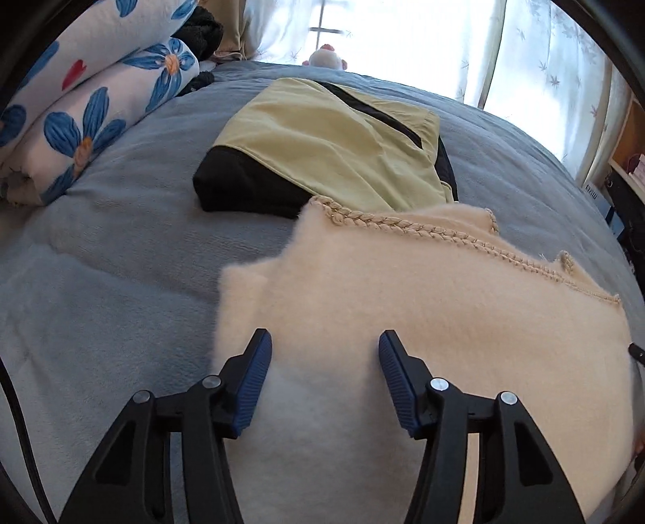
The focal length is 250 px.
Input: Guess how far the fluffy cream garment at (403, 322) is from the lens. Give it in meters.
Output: approx. 0.128 m
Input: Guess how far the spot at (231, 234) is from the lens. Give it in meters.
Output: approx. 0.188 m
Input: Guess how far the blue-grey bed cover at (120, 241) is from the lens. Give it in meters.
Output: approx. 0.171 m
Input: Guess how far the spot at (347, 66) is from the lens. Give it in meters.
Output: approx. 0.812 m
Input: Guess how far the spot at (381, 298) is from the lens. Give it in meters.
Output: approx. 0.138 m
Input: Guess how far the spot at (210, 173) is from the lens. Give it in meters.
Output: approx. 0.189 m
